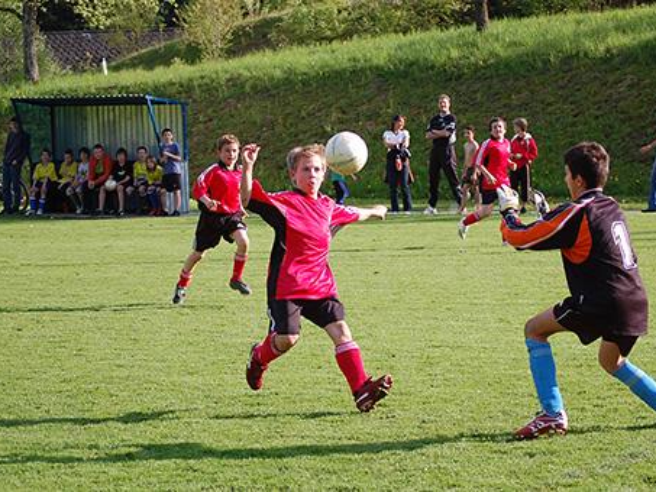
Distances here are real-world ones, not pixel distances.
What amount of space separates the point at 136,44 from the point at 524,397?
65.6 metres

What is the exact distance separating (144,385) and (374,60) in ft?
103

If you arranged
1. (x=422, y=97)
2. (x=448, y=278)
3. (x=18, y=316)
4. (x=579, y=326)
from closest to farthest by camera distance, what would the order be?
(x=579, y=326)
(x=18, y=316)
(x=448, y=278)
(x=422, y=97)

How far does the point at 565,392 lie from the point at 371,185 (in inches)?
987

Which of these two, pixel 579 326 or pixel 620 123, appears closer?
pixel 579 326

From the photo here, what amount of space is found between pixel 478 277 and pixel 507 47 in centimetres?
2415

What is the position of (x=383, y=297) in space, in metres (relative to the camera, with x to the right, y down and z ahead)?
(0.55, 0.51, 13.20)

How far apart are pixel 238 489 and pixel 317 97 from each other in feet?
107

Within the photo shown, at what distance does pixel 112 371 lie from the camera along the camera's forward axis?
30.9 feet

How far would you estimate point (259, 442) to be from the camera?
710 cm

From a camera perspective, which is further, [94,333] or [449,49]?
[449,49]

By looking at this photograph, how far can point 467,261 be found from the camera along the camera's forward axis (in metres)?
16.5

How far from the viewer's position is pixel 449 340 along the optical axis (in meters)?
10.4

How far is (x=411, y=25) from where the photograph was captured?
5095 centimetres

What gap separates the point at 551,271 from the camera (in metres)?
15.2

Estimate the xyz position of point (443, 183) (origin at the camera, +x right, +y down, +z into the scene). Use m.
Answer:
(2.88, -1.57, 33.08)

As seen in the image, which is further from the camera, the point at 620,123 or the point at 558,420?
the point at 620,123

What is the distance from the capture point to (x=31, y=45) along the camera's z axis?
48.0 metres

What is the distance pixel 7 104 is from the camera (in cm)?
4294

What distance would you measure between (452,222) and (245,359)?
14199 millimetres

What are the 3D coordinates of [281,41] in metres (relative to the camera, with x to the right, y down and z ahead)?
(-1.91, -8.46, 54.98)

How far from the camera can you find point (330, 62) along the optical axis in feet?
131

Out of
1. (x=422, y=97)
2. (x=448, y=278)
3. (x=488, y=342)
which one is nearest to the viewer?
(x=488, y=342)
